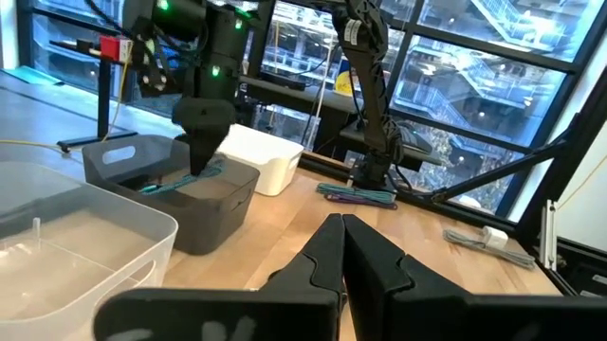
Query: How far is the surface at (409, 61) from the surface at (25, 193) in centimetres? Roughly is fine. Say it as you would aloud.
Result: three hundred twenty centimetres
Query: How far is the surface at (545, 113) from the surface at (460, 148) in centimetres? Roughly is fine. Say it as you would aloud.
Result: eighty-one centimetres
Query: How far is the surface at (338, 92) from the surface at (37, 61) in centimetres? Roughly is fine. Say it as you would aloud.
Result: four hundred thirty-seven centimetres
Query: From this vantage point, how far off is the surface at (545, 113) in centimetres? Roughly is fine. Say it as you would aloud.
Result: two hundred ninety-one centimetres
Query: What distance is the surface at (37, 61) from the camera at in centimetres? Roughly is fine. Say it as you would aloud.
Result: three hundred seventy-seven centimetres
